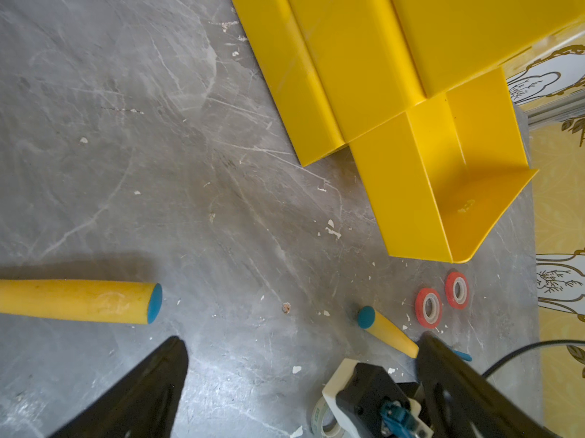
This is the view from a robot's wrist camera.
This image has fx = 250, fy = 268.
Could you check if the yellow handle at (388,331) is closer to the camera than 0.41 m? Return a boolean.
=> true
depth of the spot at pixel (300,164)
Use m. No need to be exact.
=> Roughly 0.28 m.
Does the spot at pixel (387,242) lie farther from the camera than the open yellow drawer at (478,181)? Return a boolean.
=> false
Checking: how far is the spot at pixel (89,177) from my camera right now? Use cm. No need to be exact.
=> 19 cm.
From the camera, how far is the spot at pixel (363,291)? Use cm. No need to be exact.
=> That's 31 cm.
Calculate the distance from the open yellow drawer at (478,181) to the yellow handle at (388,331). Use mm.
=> Around 198 mm.
